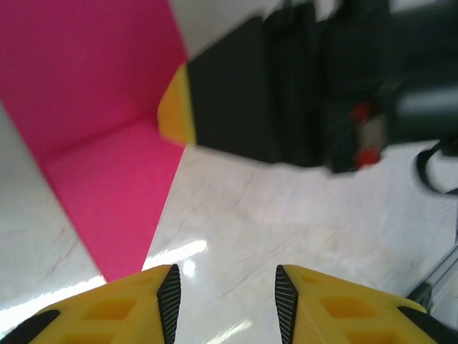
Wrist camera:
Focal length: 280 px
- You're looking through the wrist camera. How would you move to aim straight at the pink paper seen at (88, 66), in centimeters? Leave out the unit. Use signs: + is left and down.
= (6.6, -6.0)
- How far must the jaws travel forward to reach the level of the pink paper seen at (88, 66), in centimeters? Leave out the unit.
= 7.4
